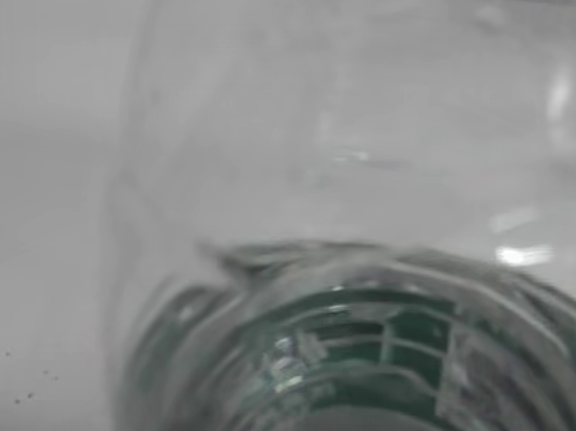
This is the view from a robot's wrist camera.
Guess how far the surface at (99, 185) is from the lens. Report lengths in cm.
30.8
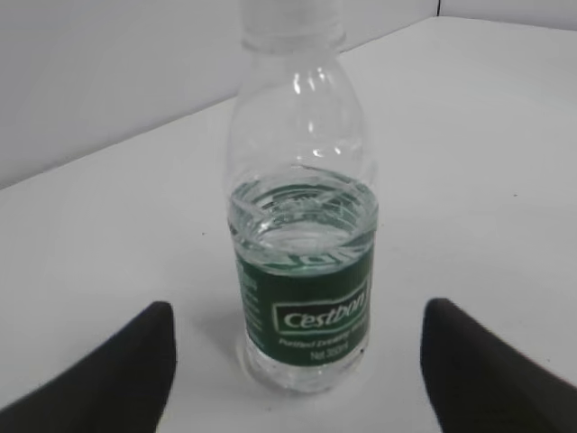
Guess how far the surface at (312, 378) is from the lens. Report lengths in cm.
19.3
